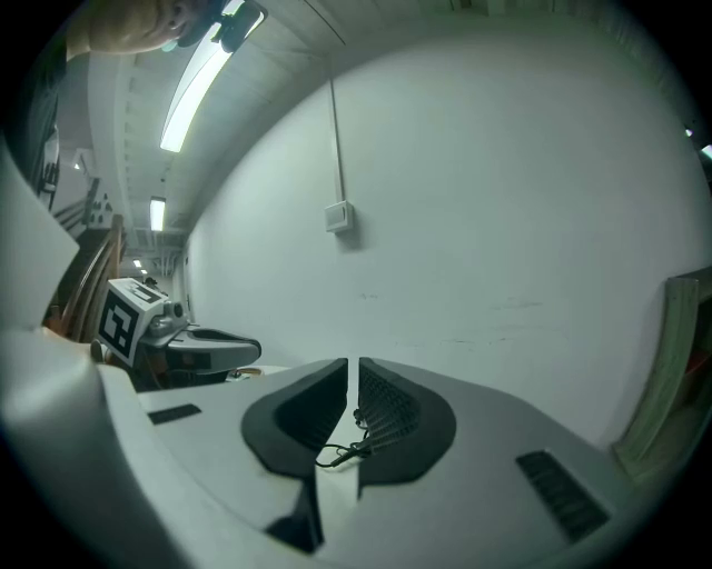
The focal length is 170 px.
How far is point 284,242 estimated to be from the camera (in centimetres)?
72.8

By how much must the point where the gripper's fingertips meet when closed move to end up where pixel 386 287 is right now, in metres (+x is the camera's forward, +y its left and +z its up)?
(0.397, -0.097, 0.036)

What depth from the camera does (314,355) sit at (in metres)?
0.670

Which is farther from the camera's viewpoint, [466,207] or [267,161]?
[267,161]

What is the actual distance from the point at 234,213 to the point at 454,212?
4.440ft

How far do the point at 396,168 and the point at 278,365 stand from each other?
1.045 m

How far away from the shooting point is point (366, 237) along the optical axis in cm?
52.7

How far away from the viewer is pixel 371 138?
1.616 feet

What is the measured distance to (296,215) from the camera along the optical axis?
681 mm

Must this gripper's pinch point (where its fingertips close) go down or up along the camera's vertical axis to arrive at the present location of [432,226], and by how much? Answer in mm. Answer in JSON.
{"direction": "up", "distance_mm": 207}

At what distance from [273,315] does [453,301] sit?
799mm

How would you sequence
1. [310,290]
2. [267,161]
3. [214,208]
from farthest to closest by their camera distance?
[214,208]
[267,161]
[310,290]

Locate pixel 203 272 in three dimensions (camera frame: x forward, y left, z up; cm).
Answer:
(152.0, 175.5, 10.2)

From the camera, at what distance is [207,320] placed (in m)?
1.523

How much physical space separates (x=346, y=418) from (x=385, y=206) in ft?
2.167

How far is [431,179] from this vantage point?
416 millimetres

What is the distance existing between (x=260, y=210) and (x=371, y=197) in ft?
2.229

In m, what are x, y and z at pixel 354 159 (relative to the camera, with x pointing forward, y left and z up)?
(0.531, 0.009, 0.445)

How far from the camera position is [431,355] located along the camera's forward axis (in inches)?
17.49

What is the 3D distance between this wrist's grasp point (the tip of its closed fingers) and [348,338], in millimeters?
496

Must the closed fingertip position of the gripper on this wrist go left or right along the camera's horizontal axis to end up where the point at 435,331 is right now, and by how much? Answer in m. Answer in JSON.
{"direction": "right", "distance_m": 0.228}

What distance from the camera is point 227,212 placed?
1.093 metres

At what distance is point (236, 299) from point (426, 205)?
4.096ft

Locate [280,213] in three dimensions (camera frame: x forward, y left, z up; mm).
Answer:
(736, 365, 327)

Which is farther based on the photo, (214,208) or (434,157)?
(214,208)

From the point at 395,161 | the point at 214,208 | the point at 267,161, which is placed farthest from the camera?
the point at 214,208

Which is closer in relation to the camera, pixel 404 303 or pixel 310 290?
pixel 404 303
